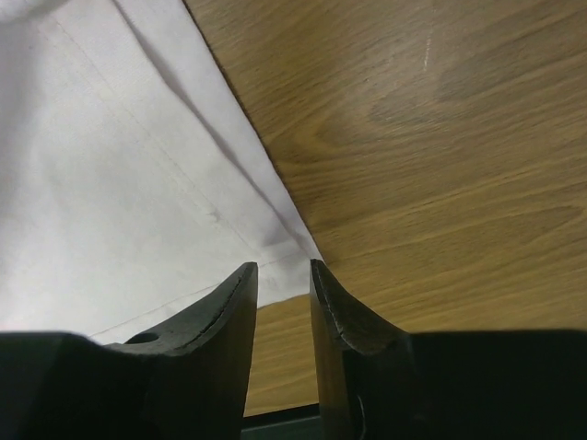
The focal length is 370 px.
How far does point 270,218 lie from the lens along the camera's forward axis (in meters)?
0.157

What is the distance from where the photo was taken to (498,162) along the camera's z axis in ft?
0.465

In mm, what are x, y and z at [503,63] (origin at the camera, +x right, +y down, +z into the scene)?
(70, -52, 120)

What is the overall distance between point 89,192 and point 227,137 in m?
0.062

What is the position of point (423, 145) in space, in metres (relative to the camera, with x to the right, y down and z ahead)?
(0.049, -0.028, 0.138)

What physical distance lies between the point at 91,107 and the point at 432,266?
0.521 ft

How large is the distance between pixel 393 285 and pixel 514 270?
2.34 inches

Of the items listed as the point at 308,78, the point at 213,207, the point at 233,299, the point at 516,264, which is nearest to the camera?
the point at 233,299

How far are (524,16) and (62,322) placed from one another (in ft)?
0.807

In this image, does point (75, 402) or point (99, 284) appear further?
point (99, 284)

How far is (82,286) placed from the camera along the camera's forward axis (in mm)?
180

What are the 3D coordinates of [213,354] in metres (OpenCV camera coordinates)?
(-0.016, 0.026, 0.071)

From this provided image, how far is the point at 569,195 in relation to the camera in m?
0.151

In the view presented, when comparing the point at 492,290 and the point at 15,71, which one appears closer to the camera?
the point at 15,71

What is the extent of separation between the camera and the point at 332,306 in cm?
9.4

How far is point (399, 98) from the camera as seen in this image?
12.7 centimetres

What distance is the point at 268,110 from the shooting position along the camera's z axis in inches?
5.10

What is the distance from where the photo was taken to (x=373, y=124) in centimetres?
13.3

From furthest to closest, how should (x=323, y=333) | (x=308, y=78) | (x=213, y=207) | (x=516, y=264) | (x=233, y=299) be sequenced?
(x=516, y=264) > (x=213, y=207) > (x=308, y=78) > (x=233, y=299) > (x=323, y=333)

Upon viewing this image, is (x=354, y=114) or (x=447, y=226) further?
(x=447, y=226)

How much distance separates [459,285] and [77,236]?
0.183m

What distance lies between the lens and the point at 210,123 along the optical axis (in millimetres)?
132

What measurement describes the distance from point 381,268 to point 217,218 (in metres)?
0.081
